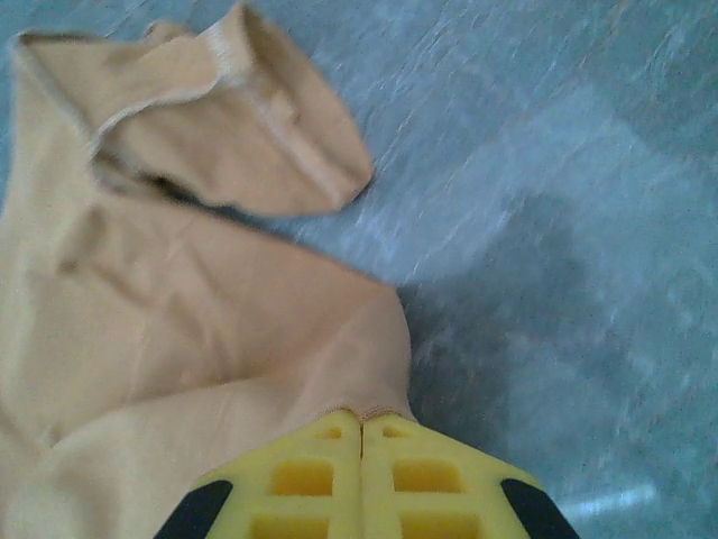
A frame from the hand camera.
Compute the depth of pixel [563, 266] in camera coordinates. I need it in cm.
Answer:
19.6 centimeters
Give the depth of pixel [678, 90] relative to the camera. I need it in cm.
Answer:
17.4 centimeters
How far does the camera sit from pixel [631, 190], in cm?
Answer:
18.4 centimeters
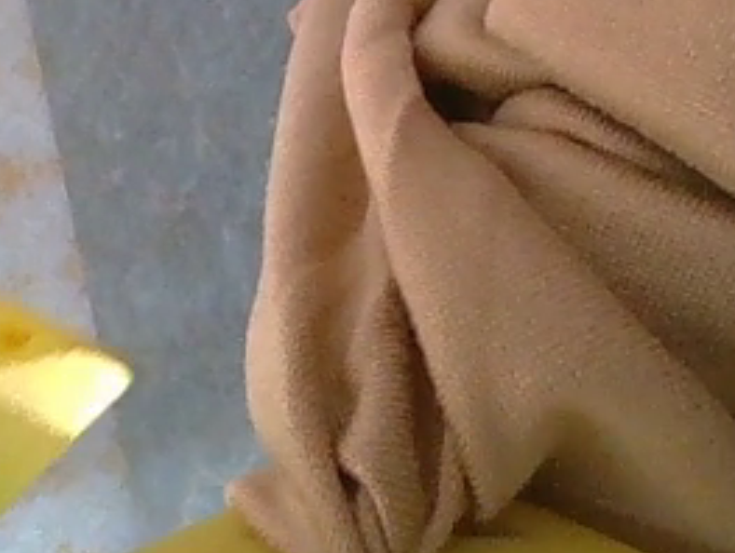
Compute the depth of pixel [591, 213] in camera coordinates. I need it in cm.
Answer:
8.9 centimeters
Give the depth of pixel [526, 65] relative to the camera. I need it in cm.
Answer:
9.1 centimeters
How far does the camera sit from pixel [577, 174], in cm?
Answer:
8.9 centimeters
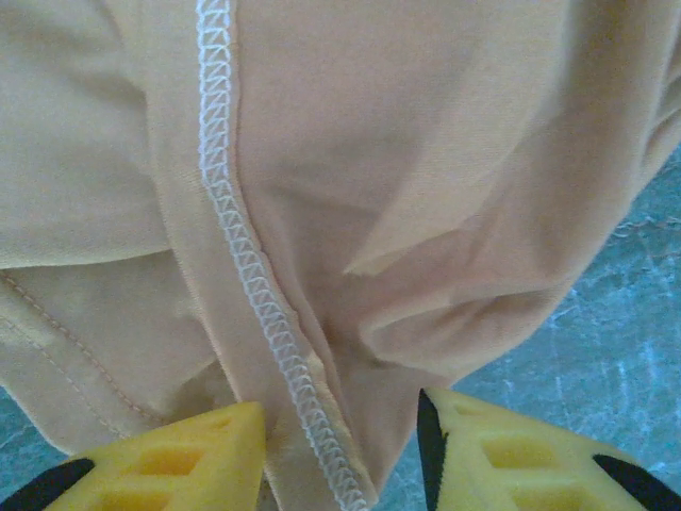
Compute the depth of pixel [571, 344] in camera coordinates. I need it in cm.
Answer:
13.6 centimeters
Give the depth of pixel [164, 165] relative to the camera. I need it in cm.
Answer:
8.6 centimeters
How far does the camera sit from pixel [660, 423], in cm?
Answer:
15.1 centimeters
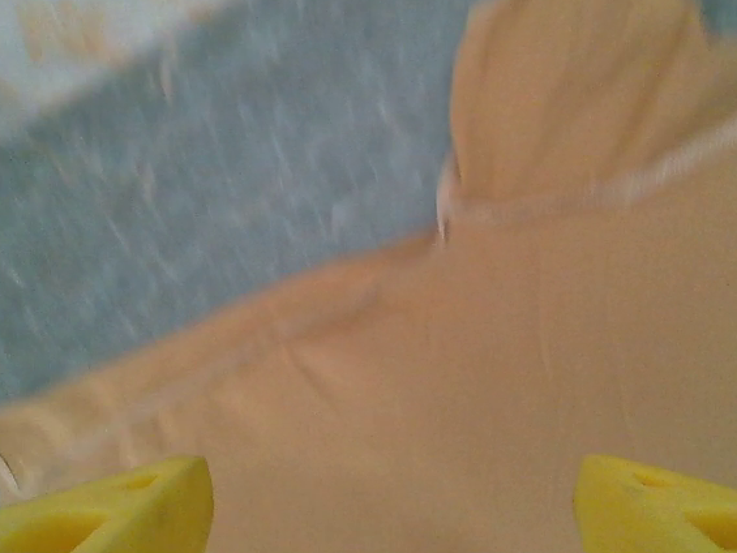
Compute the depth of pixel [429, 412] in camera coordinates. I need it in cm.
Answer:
26.7 centimeters
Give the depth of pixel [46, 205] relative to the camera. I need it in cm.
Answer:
37.3 centimeters
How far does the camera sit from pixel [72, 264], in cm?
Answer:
36.3 centimeters
